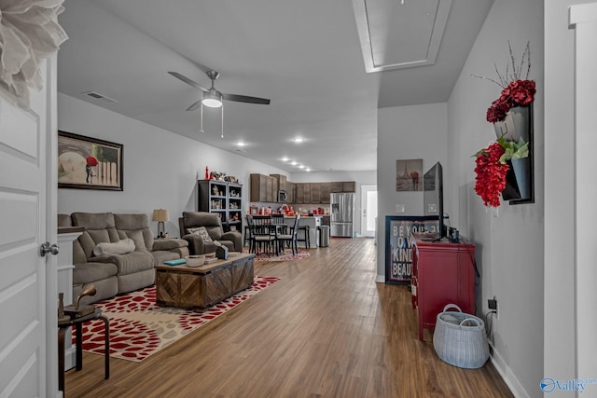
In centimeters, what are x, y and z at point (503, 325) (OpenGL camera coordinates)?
(142, -88, -216)

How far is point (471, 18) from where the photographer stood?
249cm

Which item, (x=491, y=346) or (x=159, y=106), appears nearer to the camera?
(x=491, y=346)

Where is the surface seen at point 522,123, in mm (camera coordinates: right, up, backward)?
(1228, 414, -1707)

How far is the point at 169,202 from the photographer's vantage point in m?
6.28

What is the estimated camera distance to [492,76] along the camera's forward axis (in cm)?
237

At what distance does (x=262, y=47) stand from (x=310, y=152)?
5.51 metres

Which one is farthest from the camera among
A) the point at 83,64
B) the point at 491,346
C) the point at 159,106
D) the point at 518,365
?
the point at 159,106

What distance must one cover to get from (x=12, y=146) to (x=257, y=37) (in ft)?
7.56

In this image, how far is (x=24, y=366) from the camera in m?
1.04

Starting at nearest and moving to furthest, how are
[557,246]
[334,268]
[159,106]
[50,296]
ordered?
[557,246] → [50,296] → [159,106] → [334,268]

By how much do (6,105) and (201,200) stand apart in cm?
646

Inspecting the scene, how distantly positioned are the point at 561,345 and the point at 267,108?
4434 mm

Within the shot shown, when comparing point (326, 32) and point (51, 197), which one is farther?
point (326, 32)

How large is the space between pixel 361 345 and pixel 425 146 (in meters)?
3.16

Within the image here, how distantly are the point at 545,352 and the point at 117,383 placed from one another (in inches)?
92.1

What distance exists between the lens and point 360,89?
3.99m

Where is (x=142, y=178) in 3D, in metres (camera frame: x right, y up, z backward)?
(-2.83, 0.37, -5.64)

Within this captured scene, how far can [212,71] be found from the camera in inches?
136

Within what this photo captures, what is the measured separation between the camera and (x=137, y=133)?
5535 mm

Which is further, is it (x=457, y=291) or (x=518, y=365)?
(x=457, y=291)

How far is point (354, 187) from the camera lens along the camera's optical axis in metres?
12.0

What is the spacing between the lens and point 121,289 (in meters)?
4.03
